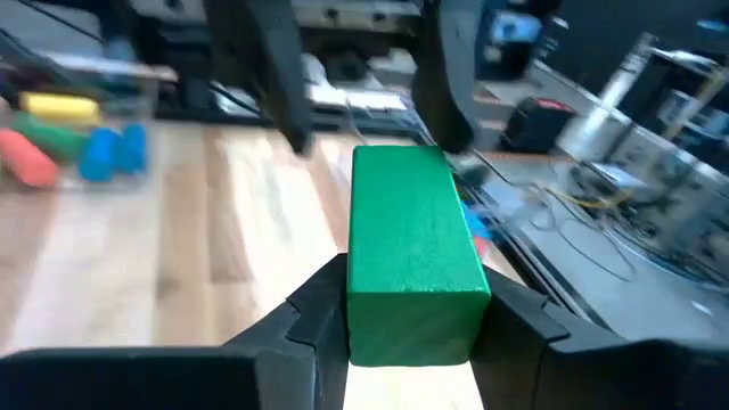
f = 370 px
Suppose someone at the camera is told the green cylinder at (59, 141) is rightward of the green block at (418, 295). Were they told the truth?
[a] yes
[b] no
[b] no
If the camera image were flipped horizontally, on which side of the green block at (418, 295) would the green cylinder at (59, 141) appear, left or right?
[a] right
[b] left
[a] right
